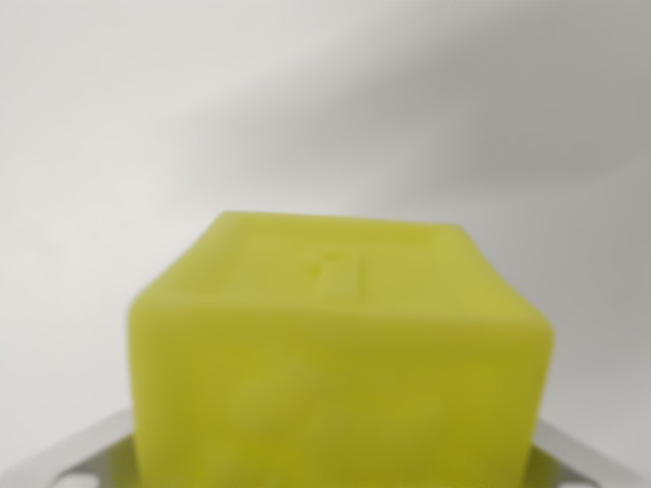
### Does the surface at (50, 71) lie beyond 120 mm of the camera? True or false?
True

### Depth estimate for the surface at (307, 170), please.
231 mm

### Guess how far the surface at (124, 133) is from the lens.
227 mm

